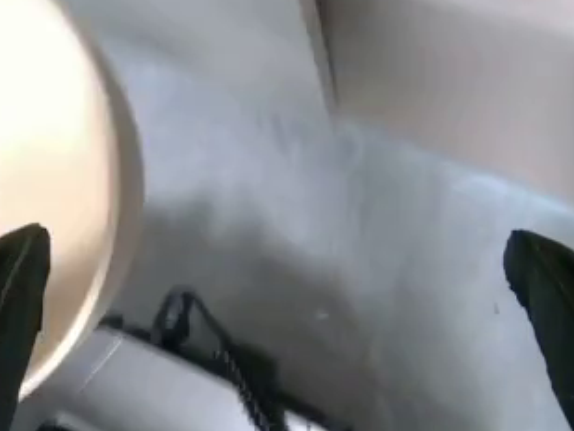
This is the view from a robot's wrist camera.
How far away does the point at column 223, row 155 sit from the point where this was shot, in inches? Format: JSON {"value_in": 30.8}
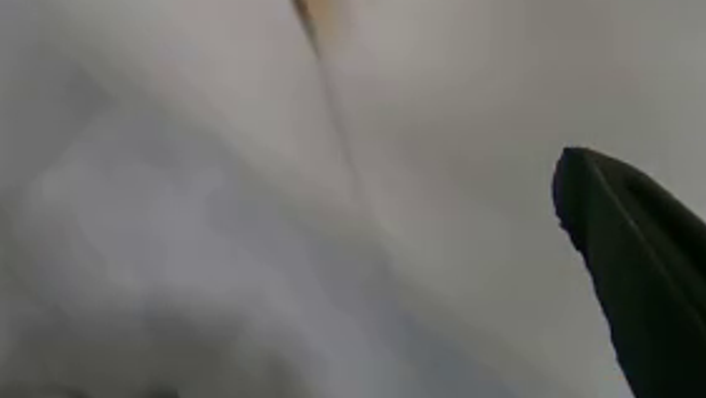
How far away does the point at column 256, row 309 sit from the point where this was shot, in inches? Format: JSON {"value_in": 33.9}
